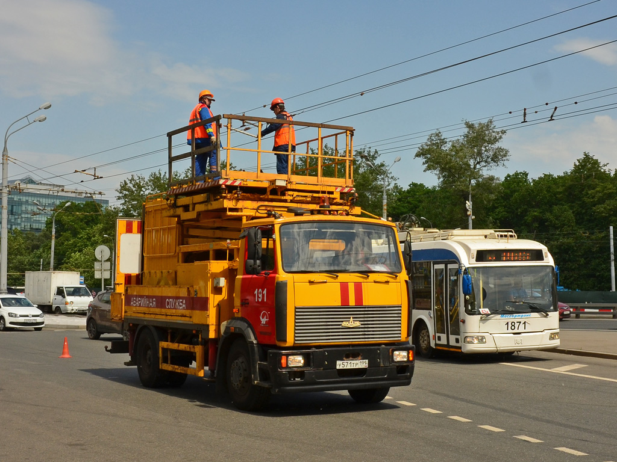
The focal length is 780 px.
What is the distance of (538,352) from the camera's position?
66.9 feet

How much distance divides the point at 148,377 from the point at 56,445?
504 centimetres

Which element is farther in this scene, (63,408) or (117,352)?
(117,352)

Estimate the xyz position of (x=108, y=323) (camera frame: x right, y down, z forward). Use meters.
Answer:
(-6.67, 3.10, 26.03)

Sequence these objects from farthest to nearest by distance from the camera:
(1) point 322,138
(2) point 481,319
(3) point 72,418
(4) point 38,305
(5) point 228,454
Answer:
1. (4) point 38,305
2. (2) point 481,319
3. (1) point 322,138
4. (3) point 72,418
5. (5) point 228,454

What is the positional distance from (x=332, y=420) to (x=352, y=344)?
3.28 ft

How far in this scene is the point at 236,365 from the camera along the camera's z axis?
35.0 ft

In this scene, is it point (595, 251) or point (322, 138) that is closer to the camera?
point (322, 138)

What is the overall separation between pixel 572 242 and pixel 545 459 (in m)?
71.3

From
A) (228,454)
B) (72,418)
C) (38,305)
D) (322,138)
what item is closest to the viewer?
(228,454)

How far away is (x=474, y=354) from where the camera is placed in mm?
19969

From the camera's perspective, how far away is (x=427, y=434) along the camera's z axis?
29.0ft

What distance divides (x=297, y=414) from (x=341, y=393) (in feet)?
7.71

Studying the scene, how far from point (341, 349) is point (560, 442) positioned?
293cm

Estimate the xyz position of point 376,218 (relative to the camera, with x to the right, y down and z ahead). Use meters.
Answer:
(0.96, -0.18, 11.02)

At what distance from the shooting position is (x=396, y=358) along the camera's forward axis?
1048cm

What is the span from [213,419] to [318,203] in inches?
155

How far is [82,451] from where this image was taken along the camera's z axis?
26.1 feet

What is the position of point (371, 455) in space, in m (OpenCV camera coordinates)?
(0.62, 2.23, 7.75)

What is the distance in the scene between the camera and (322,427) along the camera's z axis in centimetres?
938

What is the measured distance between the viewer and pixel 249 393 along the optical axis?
10.4 metres

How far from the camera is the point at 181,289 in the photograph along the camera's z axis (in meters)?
12.1
